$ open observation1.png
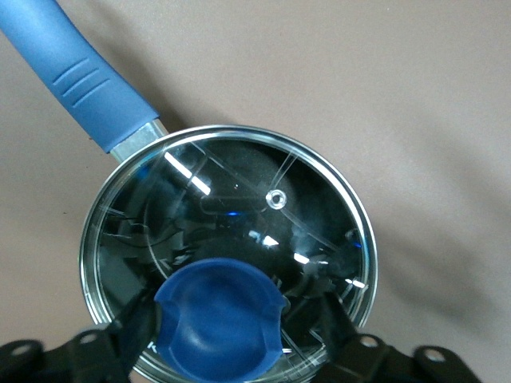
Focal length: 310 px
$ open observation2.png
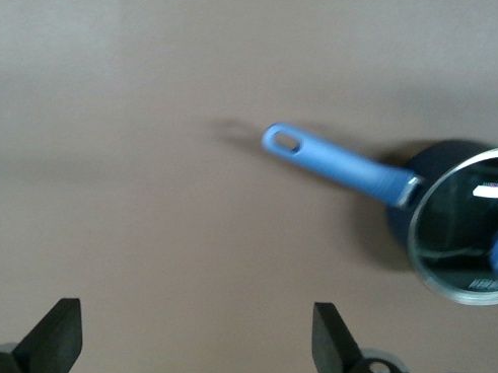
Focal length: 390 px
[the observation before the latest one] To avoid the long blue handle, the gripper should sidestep right.
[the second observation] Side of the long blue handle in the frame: right.
